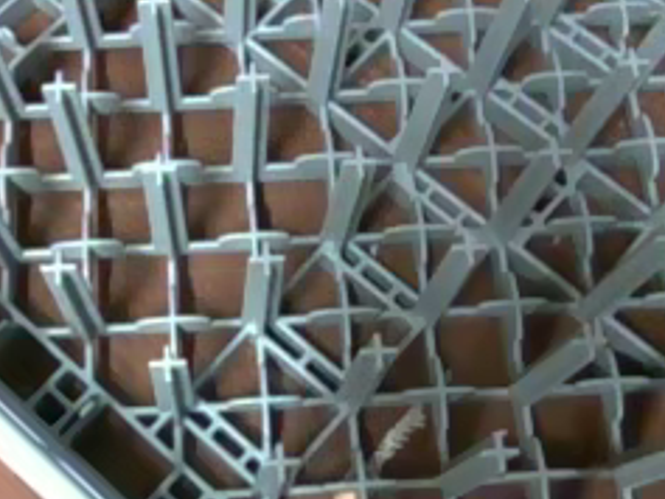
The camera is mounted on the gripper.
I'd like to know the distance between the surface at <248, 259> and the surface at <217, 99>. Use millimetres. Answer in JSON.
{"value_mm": 84}
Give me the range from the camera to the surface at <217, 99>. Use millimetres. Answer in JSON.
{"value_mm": 446}
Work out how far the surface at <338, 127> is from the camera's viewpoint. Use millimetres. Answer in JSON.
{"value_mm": 453}
